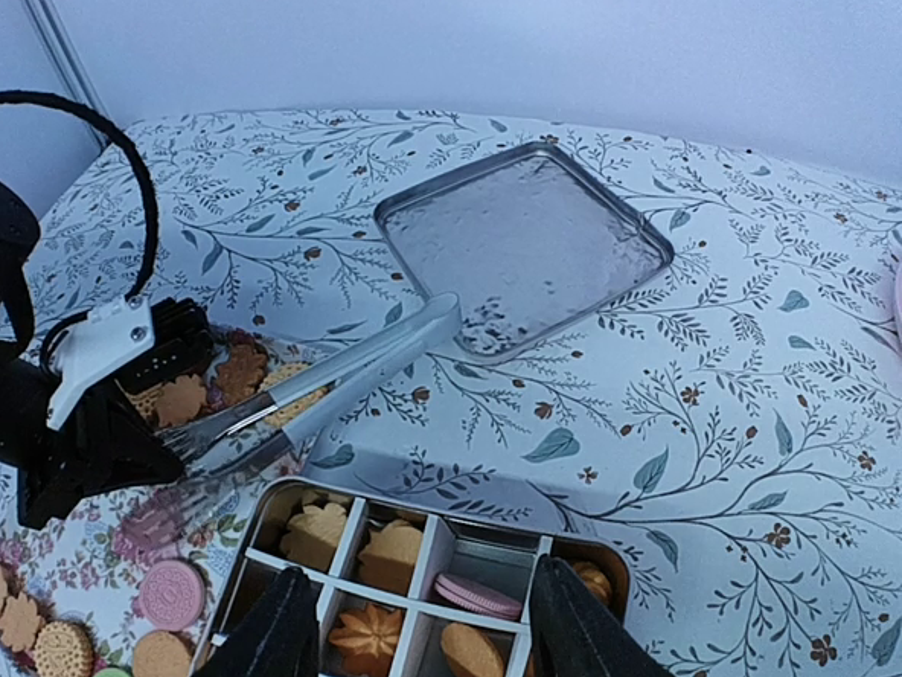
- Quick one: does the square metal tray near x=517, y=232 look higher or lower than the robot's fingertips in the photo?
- higher
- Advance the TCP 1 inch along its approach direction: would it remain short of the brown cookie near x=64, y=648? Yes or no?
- yes
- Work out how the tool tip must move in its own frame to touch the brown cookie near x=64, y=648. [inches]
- 8.6 inches left; 7.6 inches down; 2.3 inches forward
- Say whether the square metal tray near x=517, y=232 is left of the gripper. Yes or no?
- no
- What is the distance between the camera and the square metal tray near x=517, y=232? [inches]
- 15.7 inches
